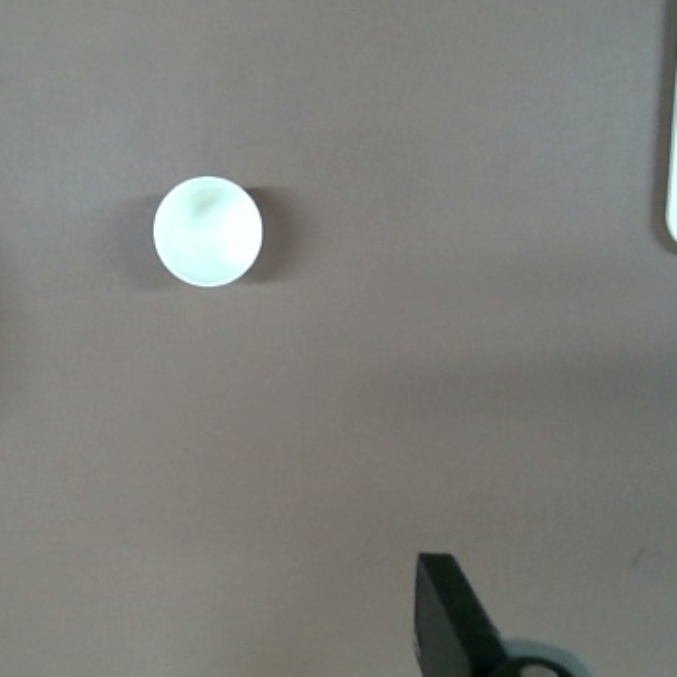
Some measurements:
Projected onto the approach axis, the distance from the fingertips to the cup comes to 376 millimetres.
To face the cup head-on, the arm should shift in its camera frame up.
